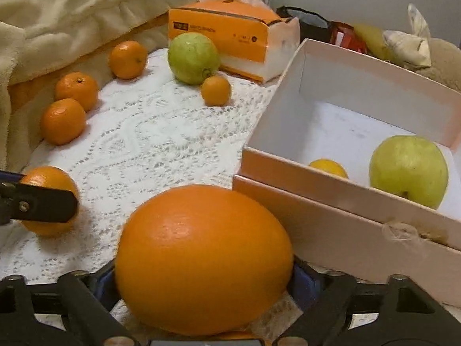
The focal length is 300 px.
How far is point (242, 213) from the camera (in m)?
0.106
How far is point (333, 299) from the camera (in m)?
0.073
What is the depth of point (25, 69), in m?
0.236
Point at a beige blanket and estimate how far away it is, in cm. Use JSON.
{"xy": [44, 13], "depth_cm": 25.6}
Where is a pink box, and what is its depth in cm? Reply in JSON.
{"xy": [353, 237], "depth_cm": 13.2}
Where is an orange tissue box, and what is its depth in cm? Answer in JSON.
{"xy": [234, 32], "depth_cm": 29.6}
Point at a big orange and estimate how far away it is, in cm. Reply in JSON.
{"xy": [203, 259], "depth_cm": 9.4}
